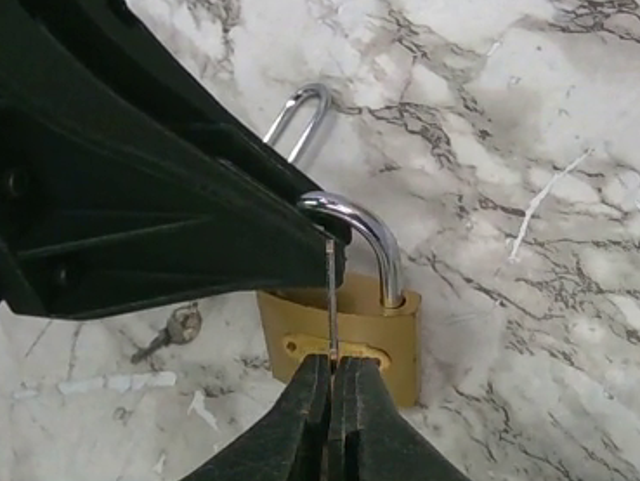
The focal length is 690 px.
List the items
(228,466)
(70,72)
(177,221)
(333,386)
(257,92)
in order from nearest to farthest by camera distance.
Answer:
(228,466) < (333,386) < (70,72) < (177,221) < (257,92)

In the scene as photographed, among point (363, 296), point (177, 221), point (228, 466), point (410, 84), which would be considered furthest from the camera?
point (410, 84)

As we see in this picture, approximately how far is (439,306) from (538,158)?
2.28 inches

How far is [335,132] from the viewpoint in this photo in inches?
10.51

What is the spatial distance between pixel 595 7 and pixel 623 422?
13.9 cm

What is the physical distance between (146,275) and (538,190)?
123 mm

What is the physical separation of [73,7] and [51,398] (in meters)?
0.19

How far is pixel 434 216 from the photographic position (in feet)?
0.76

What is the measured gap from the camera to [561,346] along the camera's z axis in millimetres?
195

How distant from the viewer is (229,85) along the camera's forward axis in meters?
0.31

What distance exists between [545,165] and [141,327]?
168 mm

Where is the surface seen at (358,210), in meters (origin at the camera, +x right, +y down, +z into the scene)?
(0.010, -0.007, 0.178)

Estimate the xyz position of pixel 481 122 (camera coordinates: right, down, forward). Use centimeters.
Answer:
(5.6, -4.1, 23.6)

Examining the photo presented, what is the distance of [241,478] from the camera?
8.1cm

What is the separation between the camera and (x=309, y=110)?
0.913 feet

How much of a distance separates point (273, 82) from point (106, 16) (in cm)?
13.4

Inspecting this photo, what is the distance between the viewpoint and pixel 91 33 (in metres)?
0.16

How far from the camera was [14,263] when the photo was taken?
0.553ft

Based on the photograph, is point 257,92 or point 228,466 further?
point 257,92

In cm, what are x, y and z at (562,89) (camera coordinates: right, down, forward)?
(8.1, -5.0, 22.5)

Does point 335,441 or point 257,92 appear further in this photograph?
point 257,92

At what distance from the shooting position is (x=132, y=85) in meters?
0.17

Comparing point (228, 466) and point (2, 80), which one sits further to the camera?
point (2, 80)
